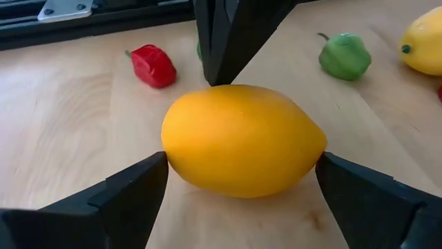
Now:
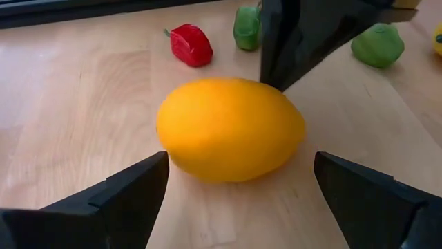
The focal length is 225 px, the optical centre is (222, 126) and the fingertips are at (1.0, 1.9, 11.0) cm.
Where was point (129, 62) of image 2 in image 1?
[89, 86]
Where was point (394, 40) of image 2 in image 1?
[360, 53]
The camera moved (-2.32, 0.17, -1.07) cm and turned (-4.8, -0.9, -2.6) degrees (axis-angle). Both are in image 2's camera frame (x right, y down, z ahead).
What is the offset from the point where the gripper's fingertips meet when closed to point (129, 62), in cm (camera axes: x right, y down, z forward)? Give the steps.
Same point in image 1: (89, 86)
Lens distortion: small
With the camera's turn undone = (89, 86) rotated by (4.8, 0.9, 2.6) degrees = (94, 61)
Disparity in x = 94 - 129 = -35 px
Pixels from centre = 94 - 222 = -128 px
Depth = (focal length × move right - pixels from centre × move ahead) / disparity = (225 × (-2.32) - (-128) × (-1.07)) / (-35) = (-522 - 136.96) / (-35) = -658.96 / (-35) = 18.8 cm
Right of the camera = (x - centre x) × depth / focal length = (129 - 222) × 18.8 / 225 = -7.8 cm
Down from the camera = (y - centre y) × depth / focal length = (62 - 126) × 18.8 / 225 = -5.3 cm
Offset = (right, down, depth) - fingertips = (-7.8, -5.3, 18.8) - (1.0, 1.9, 11.0) = (-8.8, -7.2, 7.8) cm
Would the fingertips close on that exact spot? no
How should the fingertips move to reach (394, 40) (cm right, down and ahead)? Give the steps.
Same point in image 1: (360, 53)
Lens distortion: small
With the camera's turn undone = (360, 53) rotated by (4.8, 0.9, 2.6) degrees = (373, 37)
Disparity in x = 373 - 394 = -21 px
Pixels from centre = 373 - 222 = 151 px
Depth = (focal length × move right - pixels from centre × move ahead) / disparity = (225 × (-2.32) - 151 × (-1.07)) / (-21) = (-522 - (-161.57)) / (-21) = -360.43 / (-21) = 17.2 cm
Right of the camera ≈ 13.3 cm
Down from the camera ≈ -6.7 cm
Offset = (right, down, depth) - fingertips = (13.3, -6.7, 17.2) - (1.0, 1.9, 11.0) = (12.3, -8.6, 6.2) cm
Would the fingertips close on that exact spot? no
